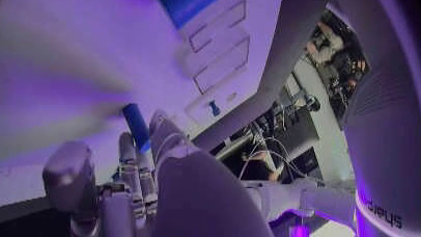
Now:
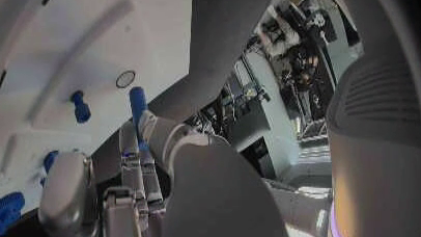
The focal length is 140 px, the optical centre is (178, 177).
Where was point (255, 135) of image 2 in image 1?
[305, 145]
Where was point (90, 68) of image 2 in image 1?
[223, 89]
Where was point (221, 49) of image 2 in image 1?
[276, 75]
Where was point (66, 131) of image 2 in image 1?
[193, 120]
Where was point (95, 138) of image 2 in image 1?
[197, 130]
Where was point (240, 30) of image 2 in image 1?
[288, 62]
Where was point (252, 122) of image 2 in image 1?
[301, 131]
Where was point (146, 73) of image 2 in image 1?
[238, 93]
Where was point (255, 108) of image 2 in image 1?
[304, 118]
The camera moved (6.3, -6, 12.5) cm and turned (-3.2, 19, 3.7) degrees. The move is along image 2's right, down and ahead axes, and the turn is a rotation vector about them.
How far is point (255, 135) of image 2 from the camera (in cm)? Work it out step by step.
In image 1: (305, 145)
Lens distortion: too large to triangulate
Depth ~ 137.0 cm
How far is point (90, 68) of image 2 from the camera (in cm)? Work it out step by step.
In image 1: (223, 89)
Lens distortion: too large to triangulate
Depth ~ 8.3 cm
